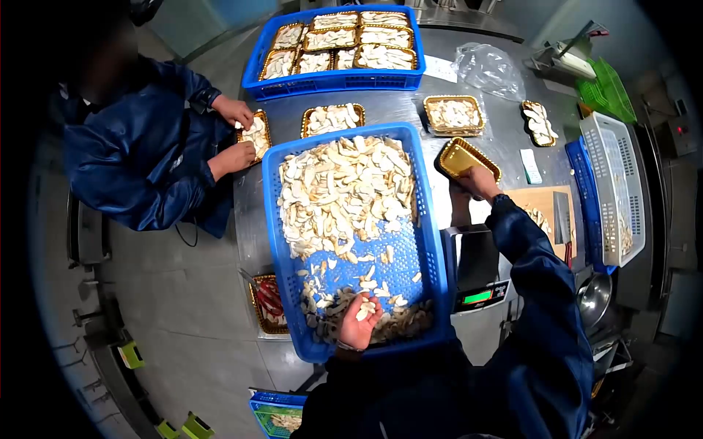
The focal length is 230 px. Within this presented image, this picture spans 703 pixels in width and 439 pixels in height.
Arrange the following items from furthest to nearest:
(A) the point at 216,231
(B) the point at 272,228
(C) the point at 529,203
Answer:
(A) the point at 216,231 > (C) the point at 529,203 > (B) the point at 272,228

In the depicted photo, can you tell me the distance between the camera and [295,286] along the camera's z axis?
56.8 centimetres

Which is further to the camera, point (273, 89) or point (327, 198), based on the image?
point (273, 89)

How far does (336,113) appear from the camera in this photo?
2.027 ft

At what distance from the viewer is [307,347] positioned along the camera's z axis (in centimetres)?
53.2

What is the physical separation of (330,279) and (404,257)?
0.213 m

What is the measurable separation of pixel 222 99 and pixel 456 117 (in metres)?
0.733

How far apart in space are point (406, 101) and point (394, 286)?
1.850 feet

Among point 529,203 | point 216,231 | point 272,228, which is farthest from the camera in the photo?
point 216,231

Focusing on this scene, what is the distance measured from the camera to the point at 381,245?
24.17 inches

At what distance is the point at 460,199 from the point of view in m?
0.618

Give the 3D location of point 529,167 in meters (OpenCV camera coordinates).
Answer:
(0.558, -0.180, 0.619)

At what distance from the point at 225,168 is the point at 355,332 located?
0.503 m

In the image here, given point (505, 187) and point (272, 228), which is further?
point (505, 187)

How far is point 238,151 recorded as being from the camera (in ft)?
1.713

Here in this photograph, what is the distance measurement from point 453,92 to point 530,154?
35.3 centimetres

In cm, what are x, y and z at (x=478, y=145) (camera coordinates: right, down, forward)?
(36.1, -24.1, 64.5)

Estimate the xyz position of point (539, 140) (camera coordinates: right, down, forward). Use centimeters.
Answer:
(61.4, -28.5, 59.5)

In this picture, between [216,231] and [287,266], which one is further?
[216,231]

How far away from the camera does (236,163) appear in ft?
1.686

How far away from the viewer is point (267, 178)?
0.530 meters

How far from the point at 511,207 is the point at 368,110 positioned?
50.5 centimetres

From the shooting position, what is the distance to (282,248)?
55.8 centimetres
